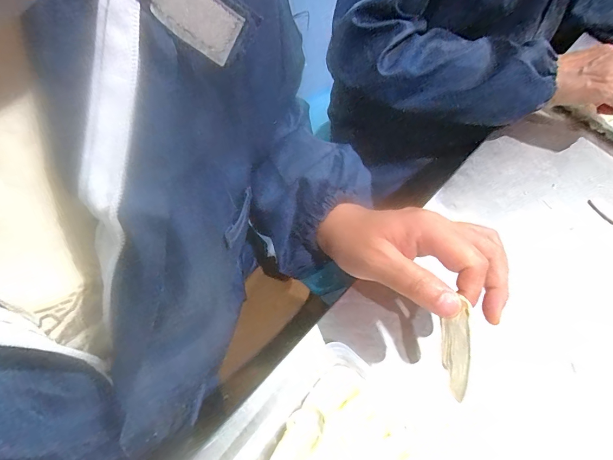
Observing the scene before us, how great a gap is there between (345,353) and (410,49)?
35.0cm

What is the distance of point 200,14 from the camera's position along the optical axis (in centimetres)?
16.9

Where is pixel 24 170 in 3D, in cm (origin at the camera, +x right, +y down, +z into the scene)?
(-10.7, -2.2, 14.3)

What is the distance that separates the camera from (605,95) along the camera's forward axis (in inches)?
17.18

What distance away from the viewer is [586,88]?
45.5 cm

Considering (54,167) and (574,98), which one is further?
(574,98)

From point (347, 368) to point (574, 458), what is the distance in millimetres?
278

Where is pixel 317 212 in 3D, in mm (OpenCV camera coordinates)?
(10, -14, 309)

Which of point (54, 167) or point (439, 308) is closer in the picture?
point (54, 167)

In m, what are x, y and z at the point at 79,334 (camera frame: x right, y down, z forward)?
(-0.106, 0.049, 0.175)

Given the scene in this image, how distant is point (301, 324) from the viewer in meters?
0.39

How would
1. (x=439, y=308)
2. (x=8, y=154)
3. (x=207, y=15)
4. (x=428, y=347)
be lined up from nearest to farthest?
(x=8, y=154), (x=207, y=15), (x=439, y=308), (x=428, y=347)

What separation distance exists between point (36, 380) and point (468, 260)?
0.25 metres

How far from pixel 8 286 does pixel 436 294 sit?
22.6cm

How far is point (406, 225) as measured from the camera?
0.26m

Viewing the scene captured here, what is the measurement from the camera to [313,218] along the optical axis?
310 millimetres

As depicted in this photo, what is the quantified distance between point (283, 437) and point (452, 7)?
0.52 m

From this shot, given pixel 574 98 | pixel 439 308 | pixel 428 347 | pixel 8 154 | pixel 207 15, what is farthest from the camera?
pixel 574 98

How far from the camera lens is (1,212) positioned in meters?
0.14

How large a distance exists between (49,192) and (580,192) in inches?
19.43

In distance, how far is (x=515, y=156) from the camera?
463mm

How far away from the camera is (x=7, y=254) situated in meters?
0.15

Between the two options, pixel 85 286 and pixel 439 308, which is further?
pixel 439 308
